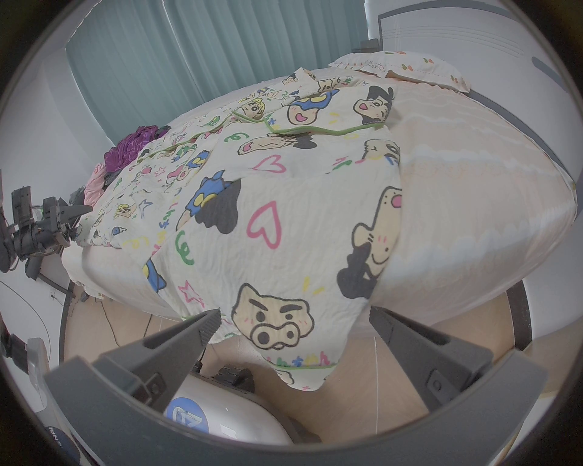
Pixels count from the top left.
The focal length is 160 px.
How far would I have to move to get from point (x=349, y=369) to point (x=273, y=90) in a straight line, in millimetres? 716 mm
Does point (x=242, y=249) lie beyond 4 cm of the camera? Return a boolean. true
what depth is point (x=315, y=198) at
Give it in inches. 3.1 in
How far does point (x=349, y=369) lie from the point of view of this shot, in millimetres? 321 mm
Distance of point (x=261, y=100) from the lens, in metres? 0.202 m
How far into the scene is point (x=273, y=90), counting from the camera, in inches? 11.0 in
